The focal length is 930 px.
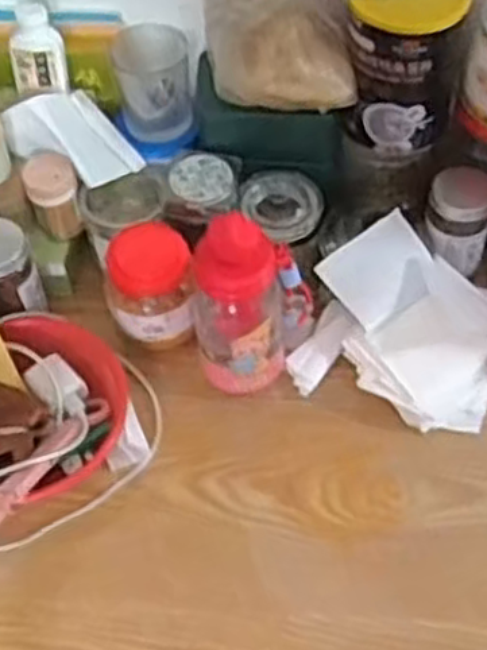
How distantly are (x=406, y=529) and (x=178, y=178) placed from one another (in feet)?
1.211

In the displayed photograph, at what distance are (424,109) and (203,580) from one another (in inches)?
17.47

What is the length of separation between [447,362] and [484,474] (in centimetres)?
10.5

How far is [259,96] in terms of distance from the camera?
792 millimetres

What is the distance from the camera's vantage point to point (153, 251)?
82.6 cm

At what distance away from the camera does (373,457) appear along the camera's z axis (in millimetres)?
826

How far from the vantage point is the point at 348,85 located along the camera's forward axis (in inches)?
31.01

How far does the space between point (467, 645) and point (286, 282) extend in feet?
1.078

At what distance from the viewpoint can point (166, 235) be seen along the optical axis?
2.725 feet

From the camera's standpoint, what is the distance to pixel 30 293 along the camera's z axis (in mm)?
860

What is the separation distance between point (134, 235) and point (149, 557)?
0.278 metres

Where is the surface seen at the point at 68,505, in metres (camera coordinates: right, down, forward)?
(-0.151, 0.155, 0.802)

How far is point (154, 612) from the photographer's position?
751 millimetres

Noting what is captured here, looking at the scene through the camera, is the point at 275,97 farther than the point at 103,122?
No

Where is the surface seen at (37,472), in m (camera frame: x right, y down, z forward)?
(-0.170, 0.122, 0.769)

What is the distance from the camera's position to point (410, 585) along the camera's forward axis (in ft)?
2.489

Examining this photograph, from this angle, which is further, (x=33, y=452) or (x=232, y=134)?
(x=232, y=134)

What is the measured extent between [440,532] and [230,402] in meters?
0.223

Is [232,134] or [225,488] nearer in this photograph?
[225,488]

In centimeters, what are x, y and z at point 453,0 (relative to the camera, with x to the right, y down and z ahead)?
(17.0, -26.2, 74.8)

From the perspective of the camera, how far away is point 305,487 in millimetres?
808
